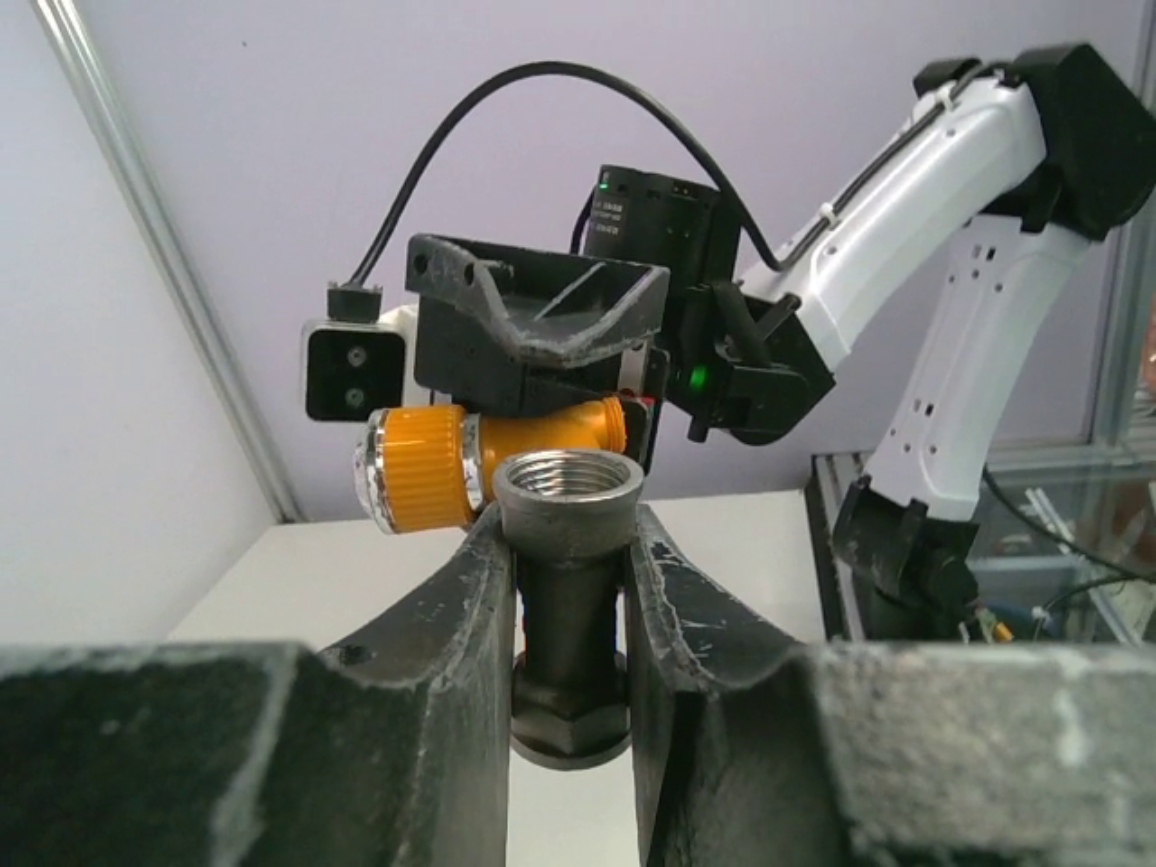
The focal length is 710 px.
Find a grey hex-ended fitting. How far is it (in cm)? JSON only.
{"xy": [568, 501], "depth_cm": 11.6}
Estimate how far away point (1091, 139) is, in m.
0.378
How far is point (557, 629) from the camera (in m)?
0.123
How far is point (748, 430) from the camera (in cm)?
35.7
